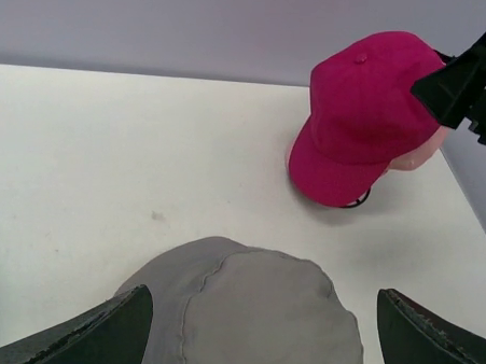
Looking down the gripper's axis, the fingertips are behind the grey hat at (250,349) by 4.9 centimeters.
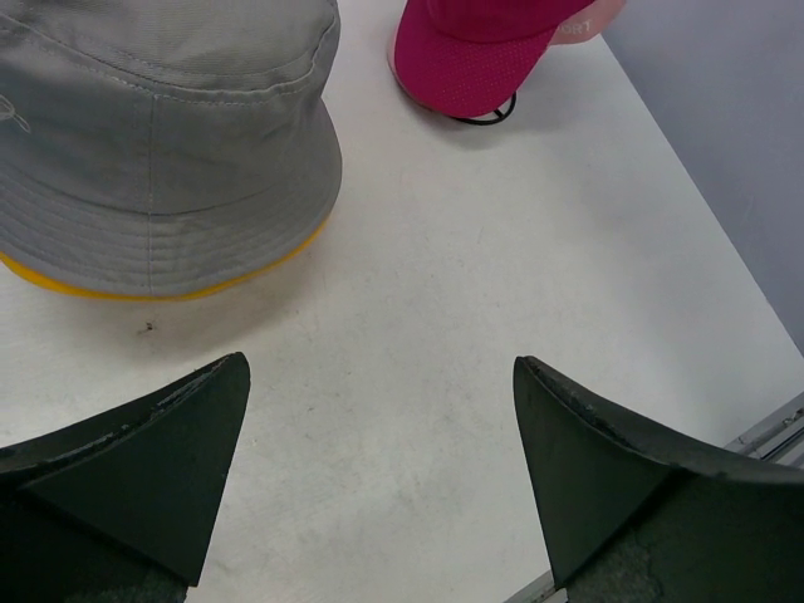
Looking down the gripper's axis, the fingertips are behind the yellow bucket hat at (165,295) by 9.4 centimeters.
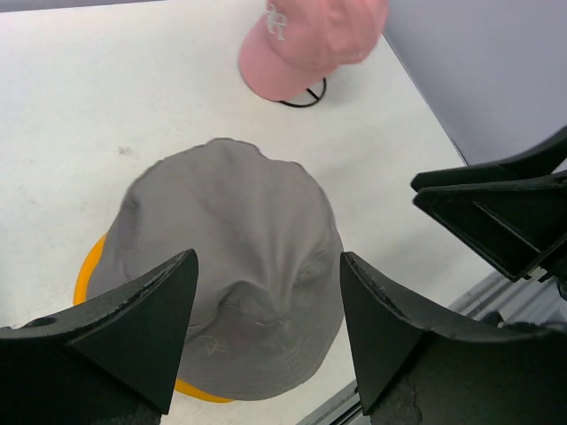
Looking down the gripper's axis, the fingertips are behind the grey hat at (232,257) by 3.8 centimeters.
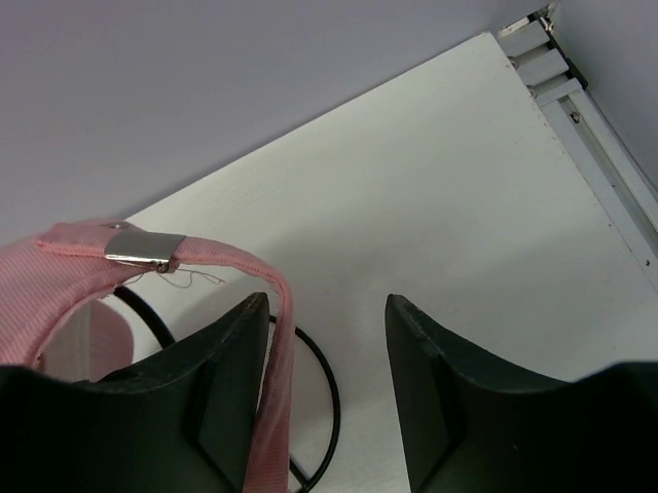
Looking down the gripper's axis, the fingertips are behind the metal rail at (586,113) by 19.2 centimeters.
